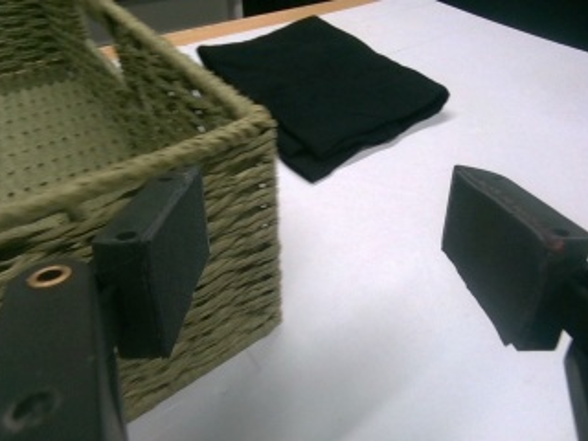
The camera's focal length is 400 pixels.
How far away from the viewer does point (535, 201) sit?
Answer: About 8.6 centimeters.
How far does the camera sit from point (72, 87)?
Answer: It's roughly 37.6 centimeters from the lens.
Along the camera's optical axis, how much farther is point (287, 373) than point (113, 287)?
Answer: Just about 11.0 centimeters.
Report the depth value at point (2, 113).
Answer: About 34.0 centimeters from the camera.
What distance is there between point (113, 287) and point (287, 373)?
Answer: I get 12.9 centimeters.
